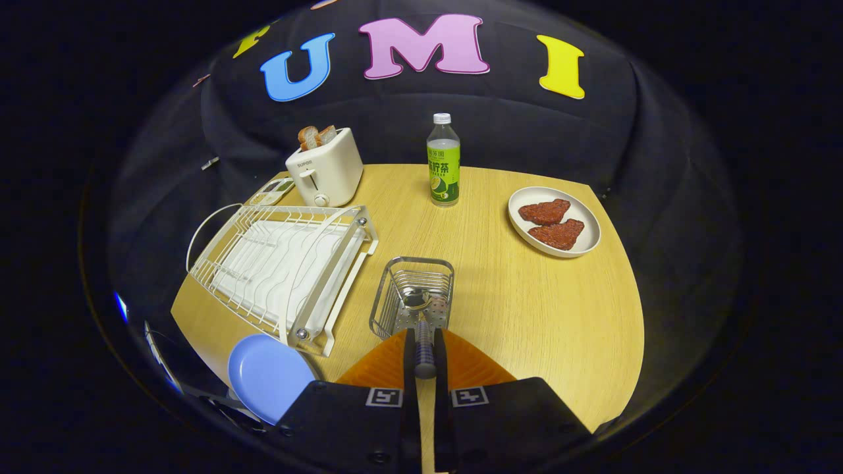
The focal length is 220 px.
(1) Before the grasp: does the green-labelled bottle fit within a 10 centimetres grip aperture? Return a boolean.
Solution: True
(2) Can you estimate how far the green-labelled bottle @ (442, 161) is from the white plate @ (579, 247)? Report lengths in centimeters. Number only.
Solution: 30.6
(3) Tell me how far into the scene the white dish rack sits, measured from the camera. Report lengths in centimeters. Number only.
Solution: 33.4
